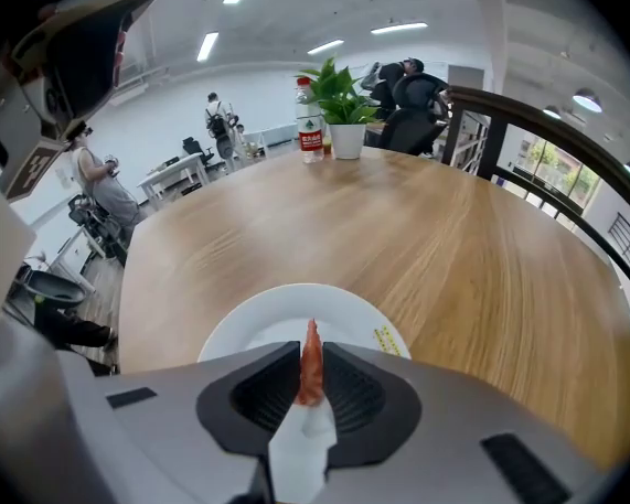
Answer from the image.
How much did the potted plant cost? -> I can't tell from the photo.
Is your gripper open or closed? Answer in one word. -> Closed
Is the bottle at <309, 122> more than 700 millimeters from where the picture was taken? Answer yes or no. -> no
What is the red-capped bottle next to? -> It is next to the green plant in a white pot.
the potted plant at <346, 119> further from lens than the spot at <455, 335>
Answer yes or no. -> yes
